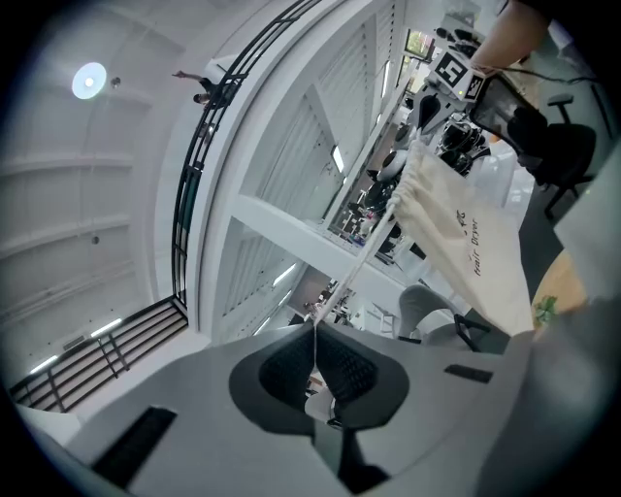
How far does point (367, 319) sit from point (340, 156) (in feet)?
9.919

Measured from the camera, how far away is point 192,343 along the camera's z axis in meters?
1.742

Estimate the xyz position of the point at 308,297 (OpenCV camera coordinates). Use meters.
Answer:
(-0.229, 2.032, 6.141)

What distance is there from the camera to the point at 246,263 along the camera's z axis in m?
2.445

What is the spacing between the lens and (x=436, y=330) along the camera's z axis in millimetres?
806

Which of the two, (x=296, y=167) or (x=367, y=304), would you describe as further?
(x=367, y=304)

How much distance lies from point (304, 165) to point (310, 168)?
284 mm

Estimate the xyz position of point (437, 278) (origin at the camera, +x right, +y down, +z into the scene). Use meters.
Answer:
(1.295, 0.291, 1.258)

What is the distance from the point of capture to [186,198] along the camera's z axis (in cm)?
162.6

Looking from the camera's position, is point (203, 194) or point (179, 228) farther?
point (179, 228)

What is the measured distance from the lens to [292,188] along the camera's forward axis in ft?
7.960

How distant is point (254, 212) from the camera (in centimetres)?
114.6

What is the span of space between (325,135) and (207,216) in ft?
7.594

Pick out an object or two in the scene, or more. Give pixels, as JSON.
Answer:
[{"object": "bag", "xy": [466, 233]}]

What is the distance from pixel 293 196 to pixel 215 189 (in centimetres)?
158.2

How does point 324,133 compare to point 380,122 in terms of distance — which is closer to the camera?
point 380,122

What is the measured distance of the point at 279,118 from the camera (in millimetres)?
1005

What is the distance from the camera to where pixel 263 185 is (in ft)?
5.799
